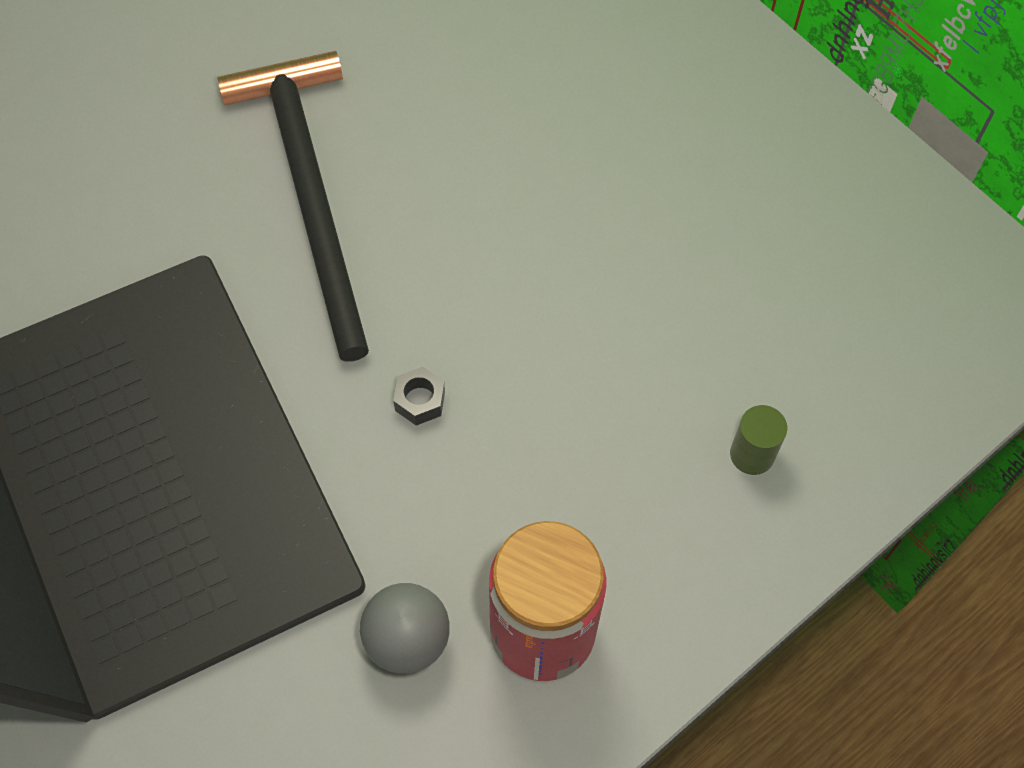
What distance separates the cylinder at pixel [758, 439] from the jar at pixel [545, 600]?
9.7 inches or so.
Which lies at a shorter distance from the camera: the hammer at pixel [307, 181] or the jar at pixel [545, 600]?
That's the jar.
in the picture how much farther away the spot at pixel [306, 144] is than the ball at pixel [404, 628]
The spot at pixel [306, 144] is 9.1 inches farther back.
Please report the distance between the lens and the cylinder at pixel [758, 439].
43.3 inches, roughly.
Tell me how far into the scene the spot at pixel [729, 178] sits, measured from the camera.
49.9 inches, roughly.
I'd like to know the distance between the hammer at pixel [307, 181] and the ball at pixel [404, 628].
Straight line: 16.6 inches.
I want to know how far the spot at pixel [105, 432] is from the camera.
Somewhere near 45.0 inches.
